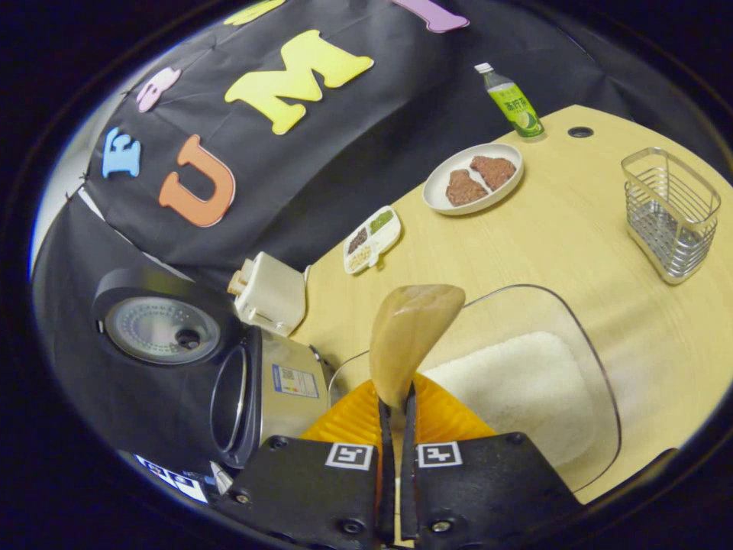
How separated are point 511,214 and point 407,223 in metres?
0.232

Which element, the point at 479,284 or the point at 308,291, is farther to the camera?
the point at 308,291

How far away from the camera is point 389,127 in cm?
54.8

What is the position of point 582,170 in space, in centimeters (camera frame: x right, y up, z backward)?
(32.3, 18.8, -23.2)

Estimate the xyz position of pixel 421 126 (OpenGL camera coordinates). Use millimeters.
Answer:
(134, 458, -540)

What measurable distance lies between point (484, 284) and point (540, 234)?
0.356 feet

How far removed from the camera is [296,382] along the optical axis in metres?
0.246

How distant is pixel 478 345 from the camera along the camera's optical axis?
0.236 metres

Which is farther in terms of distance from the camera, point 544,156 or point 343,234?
point 343,234

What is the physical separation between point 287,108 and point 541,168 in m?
0.642

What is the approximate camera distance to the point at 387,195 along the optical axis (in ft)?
2.243

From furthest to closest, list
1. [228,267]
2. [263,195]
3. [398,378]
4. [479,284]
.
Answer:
[228,267] → [263,195] → [479,284] → [398,378]

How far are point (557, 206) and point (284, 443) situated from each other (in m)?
0.387

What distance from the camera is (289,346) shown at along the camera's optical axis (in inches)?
11.78

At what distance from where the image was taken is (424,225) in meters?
0.451

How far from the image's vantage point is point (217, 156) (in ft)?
1.865

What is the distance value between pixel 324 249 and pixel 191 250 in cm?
51.3

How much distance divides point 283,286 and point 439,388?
0.510m

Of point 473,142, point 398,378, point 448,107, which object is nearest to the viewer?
point 398,378

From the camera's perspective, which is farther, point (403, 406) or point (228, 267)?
point (228, 267)

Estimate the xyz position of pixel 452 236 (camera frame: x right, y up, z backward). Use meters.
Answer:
(0.139, 0.072, -0.379)

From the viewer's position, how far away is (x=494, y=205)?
344mm

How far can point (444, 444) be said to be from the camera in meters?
0.061
